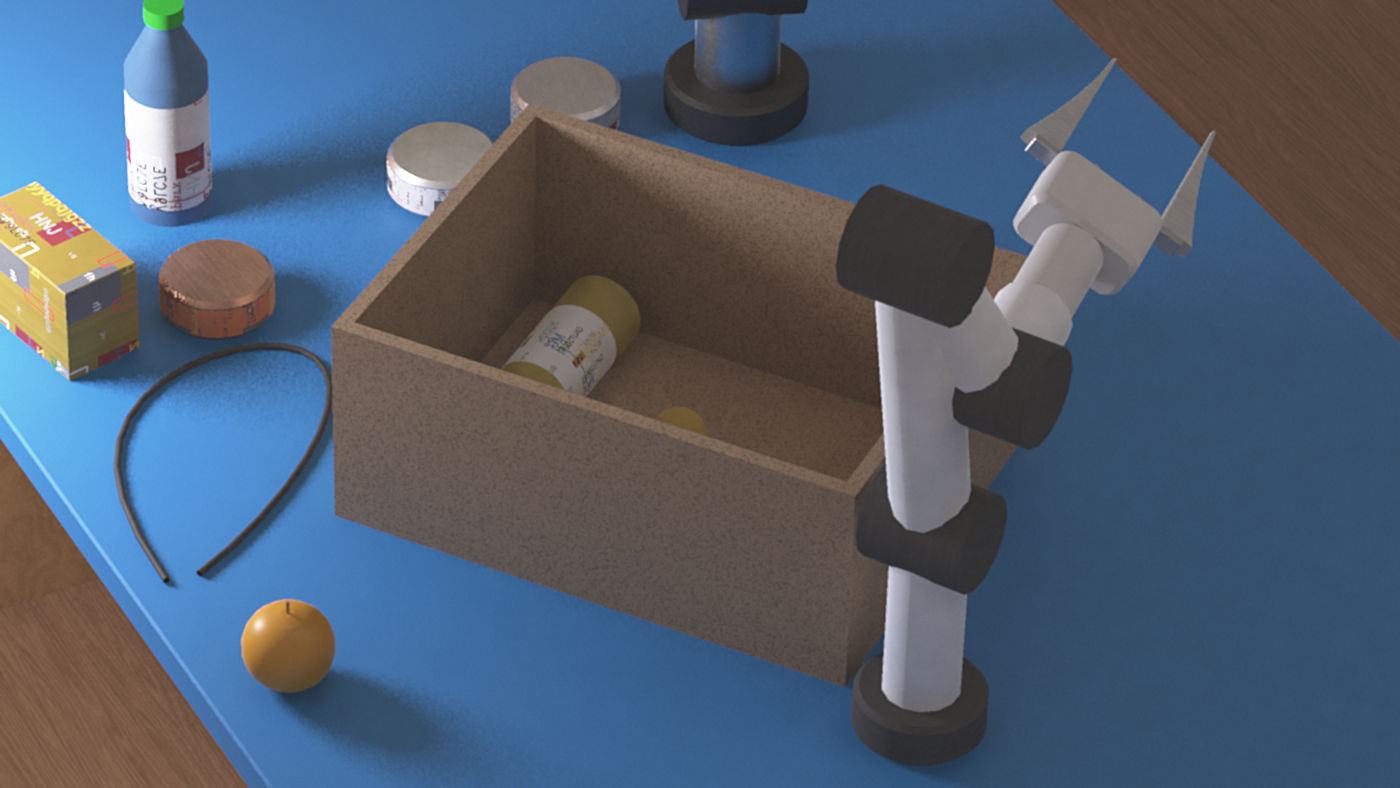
the box near (x=64, y=285) observed depth	4.29 m
sensor-to-can near (x=569, y=90) distance	4.57 m
camera depth of pixel (x=1027, y=184)	4.55 m
3D distance between pixel (x=320, y=674) and the can near (x=569, y=90)	0.69 m
camera depth of pixel (x=1323, y=673)	4.11 m
